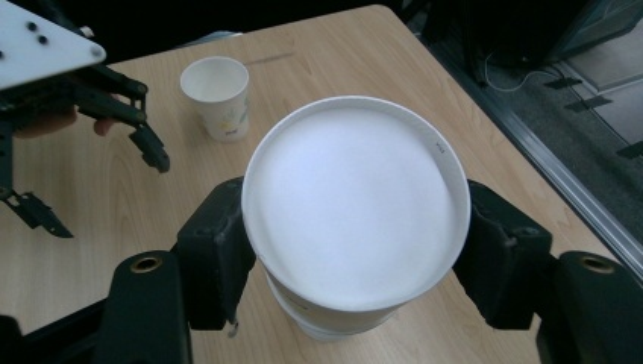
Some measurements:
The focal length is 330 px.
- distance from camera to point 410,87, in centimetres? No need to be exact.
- Approximately 47 cm
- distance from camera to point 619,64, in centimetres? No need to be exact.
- Approximately 149 cm
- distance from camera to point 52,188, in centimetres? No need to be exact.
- Approximately 37 cm
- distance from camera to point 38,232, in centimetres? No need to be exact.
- Approximately 34 cm
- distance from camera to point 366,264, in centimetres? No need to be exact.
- Approximately 8 cm
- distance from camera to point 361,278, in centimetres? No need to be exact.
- Approximately 8 cm
